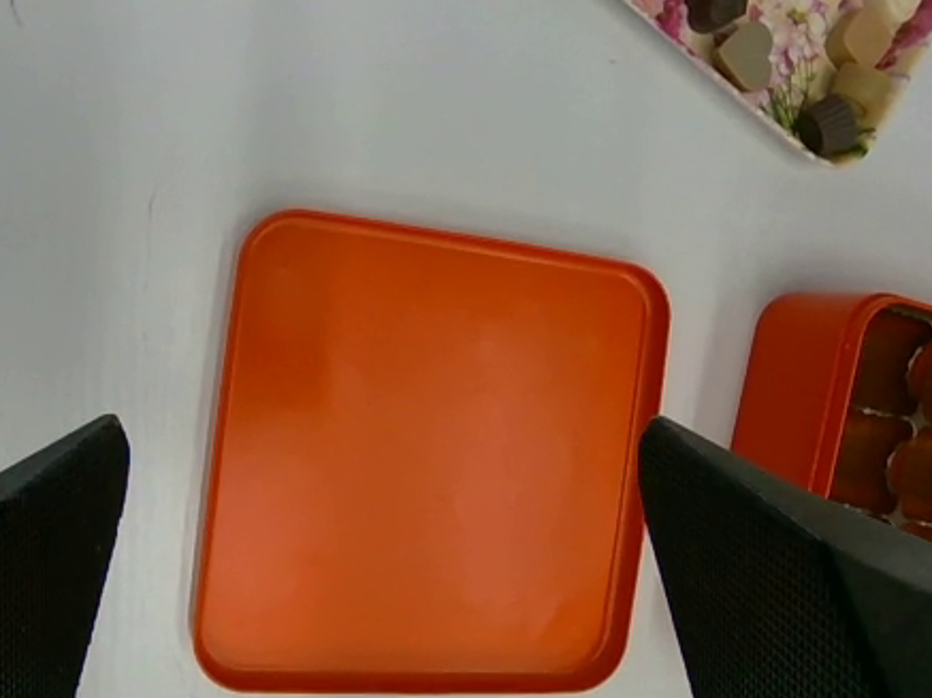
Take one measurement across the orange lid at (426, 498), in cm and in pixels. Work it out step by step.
Real size ~ 18.7 cm
Edge pixels: (401, 689), (461, 236)
Apparent size = sqrt((461 - 401)**2 + (689 - 236)**2) = 457 px
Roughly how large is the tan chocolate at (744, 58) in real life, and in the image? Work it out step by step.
Real size ~ 2.8 cm
Edge pixels: (744, 24), (744, 90)
Apparent size = 90 - 24 = 66 px
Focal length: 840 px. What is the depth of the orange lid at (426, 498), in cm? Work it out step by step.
Distance from the camera = focal length * real size / apparent size = 840 * 18.7 / 457 = 34.4 cm
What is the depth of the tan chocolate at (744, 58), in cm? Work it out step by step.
Distance from the camera = focal length * real size / apparent size = 840 * 2.8 / 66 = 35.6 cm
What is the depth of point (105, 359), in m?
0.306
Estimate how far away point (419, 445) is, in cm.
34.1
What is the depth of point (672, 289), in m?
0.372
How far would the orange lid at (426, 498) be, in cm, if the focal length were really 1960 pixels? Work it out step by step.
Distance from the camera = focal length * real size / apparent size = 1960 * 18.7 / 457 = 80.2 cm
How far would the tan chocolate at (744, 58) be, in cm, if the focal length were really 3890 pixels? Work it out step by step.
Distance from the camera = focal length * real size / apparent size = 3890 * 2.8 / 66 = 165.0 cm
